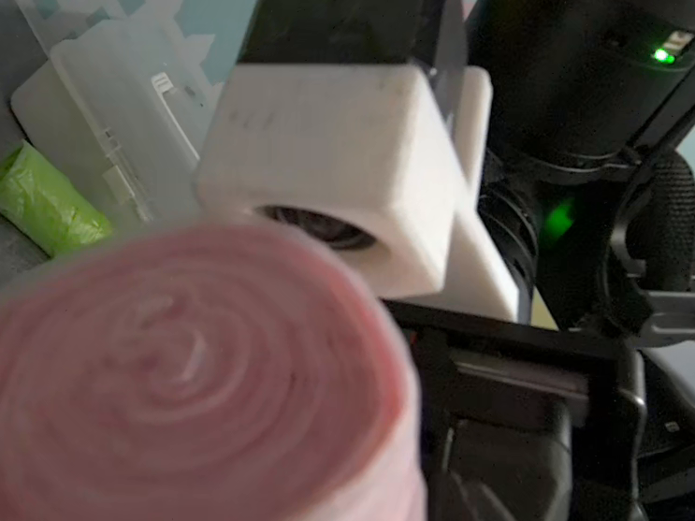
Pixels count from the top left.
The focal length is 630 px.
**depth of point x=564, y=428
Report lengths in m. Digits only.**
0.144

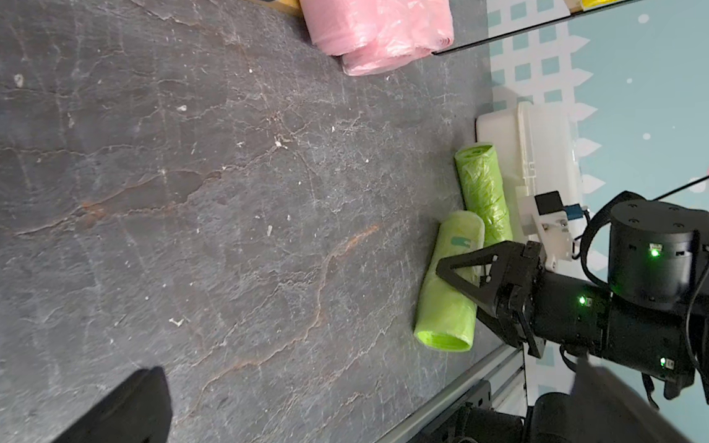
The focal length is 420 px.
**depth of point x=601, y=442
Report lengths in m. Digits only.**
0.084

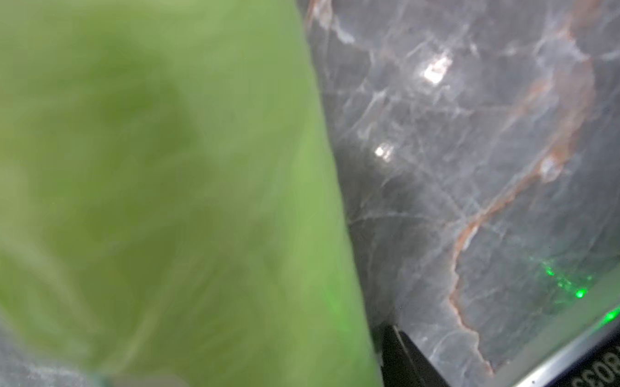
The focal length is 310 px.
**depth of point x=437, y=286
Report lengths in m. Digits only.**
0.097

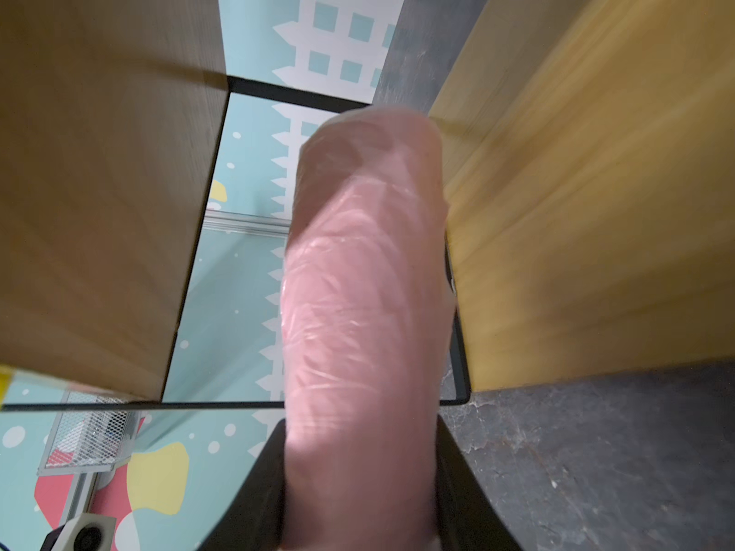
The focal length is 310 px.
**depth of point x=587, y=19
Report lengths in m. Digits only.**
0.117

